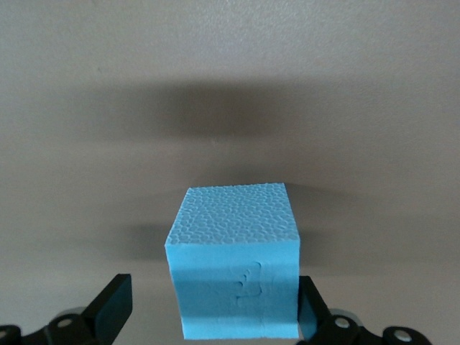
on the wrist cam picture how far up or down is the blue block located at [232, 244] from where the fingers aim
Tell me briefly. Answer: About 3.6 cm up.
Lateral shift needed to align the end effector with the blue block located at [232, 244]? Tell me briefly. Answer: Just about 1.1 cm to the right.
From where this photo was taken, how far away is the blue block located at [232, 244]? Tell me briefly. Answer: About 12.0 cm.
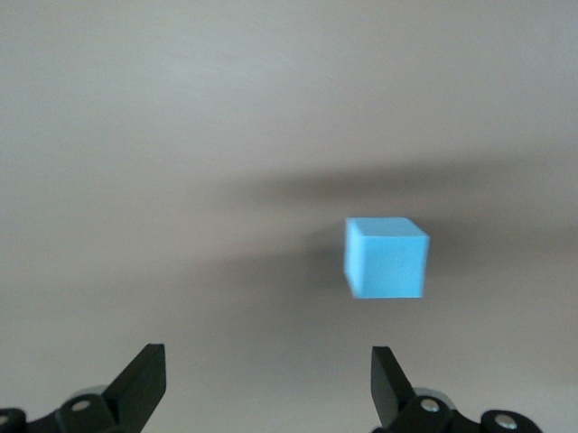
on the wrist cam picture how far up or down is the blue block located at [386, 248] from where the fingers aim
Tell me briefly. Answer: About 3.2 cm up.
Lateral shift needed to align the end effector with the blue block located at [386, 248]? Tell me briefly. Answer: Just about 8.2 cm to the right.
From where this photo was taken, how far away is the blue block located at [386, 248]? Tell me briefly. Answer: About 26.6 cm.
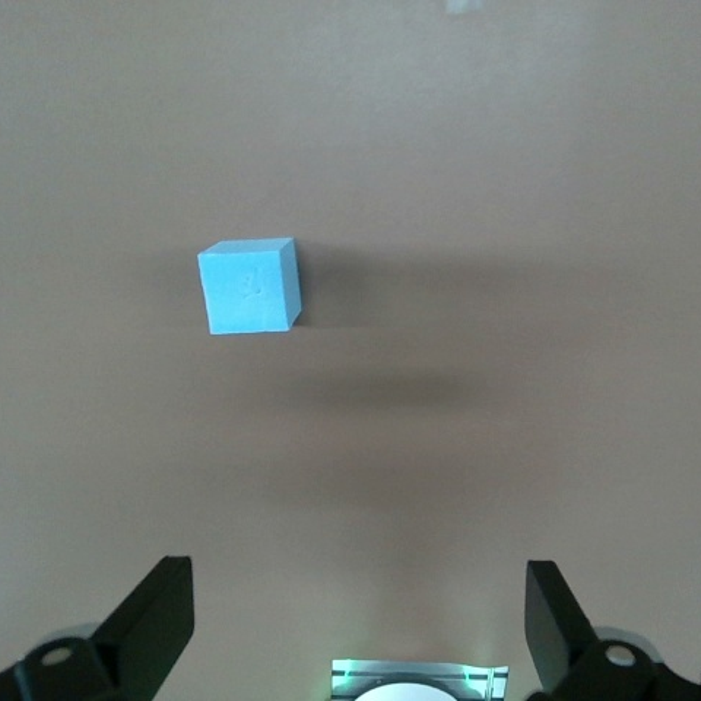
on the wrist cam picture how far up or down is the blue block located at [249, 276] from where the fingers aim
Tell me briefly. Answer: About 9.8 cm up.
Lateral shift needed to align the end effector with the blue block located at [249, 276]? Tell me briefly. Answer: Just about 9.7 cm to the left.
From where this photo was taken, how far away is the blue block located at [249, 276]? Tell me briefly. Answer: About 40.8 cm.
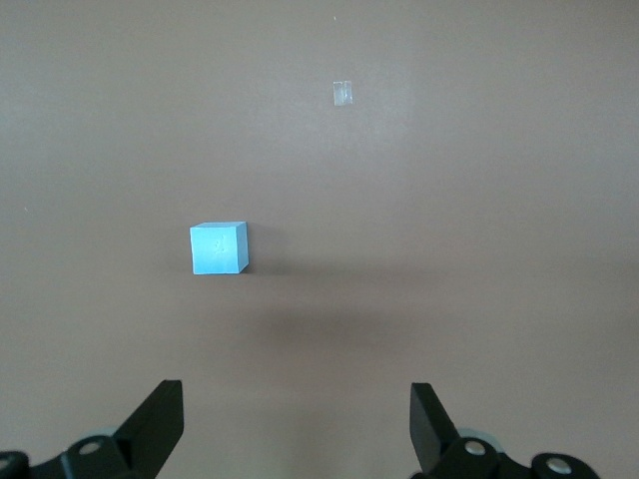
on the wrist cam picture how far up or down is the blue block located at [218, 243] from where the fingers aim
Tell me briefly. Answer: About 3.3 cm up.
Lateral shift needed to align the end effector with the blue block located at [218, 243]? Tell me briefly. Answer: Just about 12.3 cm to the left.
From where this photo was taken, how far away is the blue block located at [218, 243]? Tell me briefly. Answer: About 49.0 cm.
